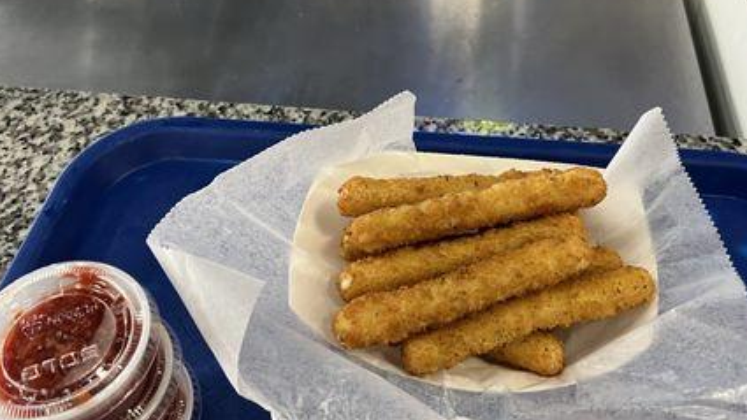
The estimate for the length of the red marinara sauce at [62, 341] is 53 millimeters.
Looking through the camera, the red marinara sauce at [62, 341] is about 417 millimeters away.
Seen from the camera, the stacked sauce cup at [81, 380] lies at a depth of 409 millimeters.
